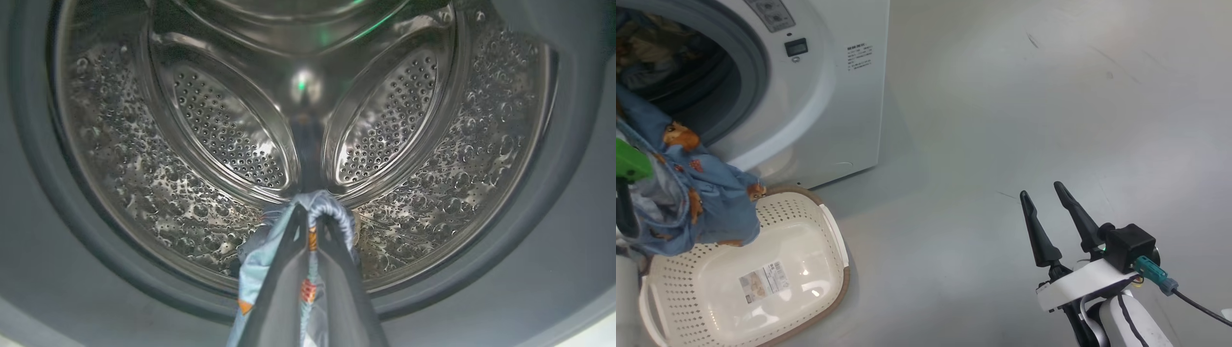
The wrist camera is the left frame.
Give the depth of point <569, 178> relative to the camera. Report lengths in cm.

15.2 cm

